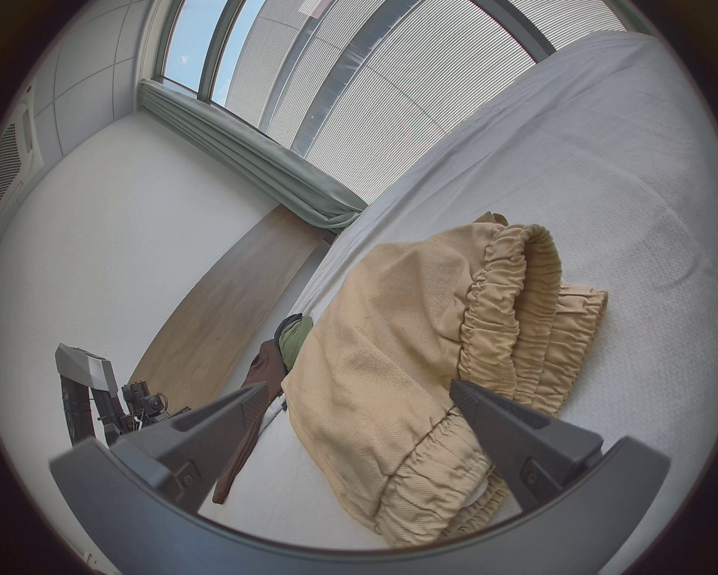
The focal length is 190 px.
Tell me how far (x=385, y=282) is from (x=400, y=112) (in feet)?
3.53

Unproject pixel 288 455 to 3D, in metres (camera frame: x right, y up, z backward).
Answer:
(-0.089, -0.214, -0.191)

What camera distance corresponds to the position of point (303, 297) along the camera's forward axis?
847 millimetres

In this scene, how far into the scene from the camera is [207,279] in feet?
2.71

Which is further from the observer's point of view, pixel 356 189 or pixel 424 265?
pixel 356 189

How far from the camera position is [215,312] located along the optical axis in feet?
2.60

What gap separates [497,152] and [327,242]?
1206mm

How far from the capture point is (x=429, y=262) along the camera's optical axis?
13.4 cm

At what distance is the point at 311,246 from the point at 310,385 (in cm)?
117.3

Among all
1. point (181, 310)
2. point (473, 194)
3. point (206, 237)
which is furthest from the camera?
point (206, 237)

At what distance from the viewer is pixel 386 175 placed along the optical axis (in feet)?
3.39

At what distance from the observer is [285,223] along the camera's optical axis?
47.01 inches

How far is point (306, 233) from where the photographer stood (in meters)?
1.25

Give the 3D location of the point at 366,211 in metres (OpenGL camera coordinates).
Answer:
(0.046, 0.441, -1.078)

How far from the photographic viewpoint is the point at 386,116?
2.592 feet

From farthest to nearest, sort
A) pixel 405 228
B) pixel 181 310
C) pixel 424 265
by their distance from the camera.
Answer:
pixel 181 310, pixel 405 228, pixel 424 265

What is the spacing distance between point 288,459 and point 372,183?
4.150ft

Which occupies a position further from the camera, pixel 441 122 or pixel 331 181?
pixel 331 181

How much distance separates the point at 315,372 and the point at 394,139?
114.4 centimetres

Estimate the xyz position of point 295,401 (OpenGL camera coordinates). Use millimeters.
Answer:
(-55, -99, -151)

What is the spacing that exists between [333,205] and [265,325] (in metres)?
0.82

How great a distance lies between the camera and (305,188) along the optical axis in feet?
3.65

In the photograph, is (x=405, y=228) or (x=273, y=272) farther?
(x=273, y=272)
